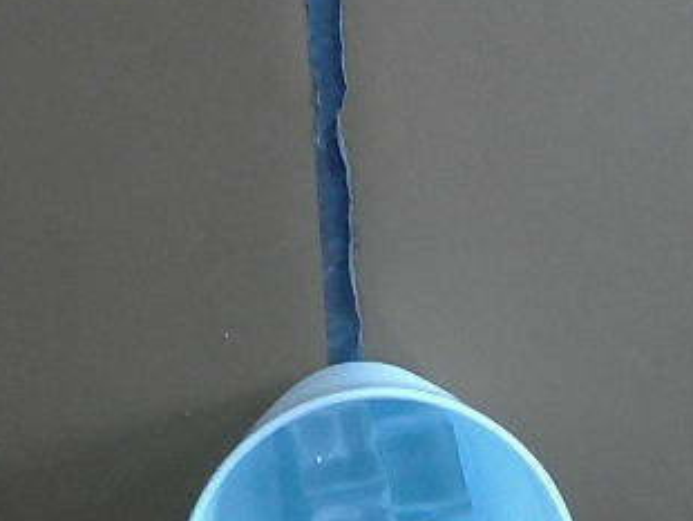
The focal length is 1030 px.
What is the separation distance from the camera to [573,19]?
27.1 centimetres

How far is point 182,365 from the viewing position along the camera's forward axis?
10.91 inches

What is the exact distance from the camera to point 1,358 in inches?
10.87

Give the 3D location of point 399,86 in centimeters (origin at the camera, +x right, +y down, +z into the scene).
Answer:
(1.4, -4.6, 27.2)

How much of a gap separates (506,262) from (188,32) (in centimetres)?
10.4

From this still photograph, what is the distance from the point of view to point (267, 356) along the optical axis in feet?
0.91

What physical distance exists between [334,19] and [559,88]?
0.06 m

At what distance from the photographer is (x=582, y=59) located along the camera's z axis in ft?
0.89

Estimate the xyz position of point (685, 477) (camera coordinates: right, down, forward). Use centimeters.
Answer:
(9.1, 5.8, 28.3)

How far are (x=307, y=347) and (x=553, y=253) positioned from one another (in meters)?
0.07

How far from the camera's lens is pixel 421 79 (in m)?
0.27

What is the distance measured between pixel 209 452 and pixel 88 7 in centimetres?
12.2

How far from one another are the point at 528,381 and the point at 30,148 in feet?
0.48

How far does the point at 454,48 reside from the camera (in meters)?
0.27

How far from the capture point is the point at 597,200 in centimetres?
27.6

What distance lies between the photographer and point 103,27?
269 mm

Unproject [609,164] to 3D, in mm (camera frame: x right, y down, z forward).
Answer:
(70, -26, 275)
